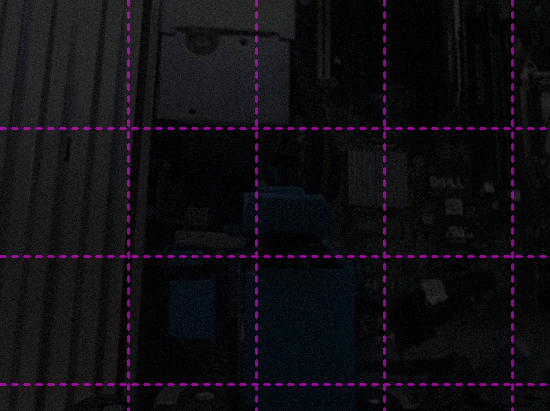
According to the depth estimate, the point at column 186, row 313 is 24.9 cm from the camera.
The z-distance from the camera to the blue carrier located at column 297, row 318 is 11.2 cm.
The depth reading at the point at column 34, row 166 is 41.0 cm.
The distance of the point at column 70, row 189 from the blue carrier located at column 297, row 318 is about 34.1 cm.
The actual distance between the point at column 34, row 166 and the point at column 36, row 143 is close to 1.9 cm.
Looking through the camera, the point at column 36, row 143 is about 41.3 cm away.
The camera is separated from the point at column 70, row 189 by 41.1 cm.
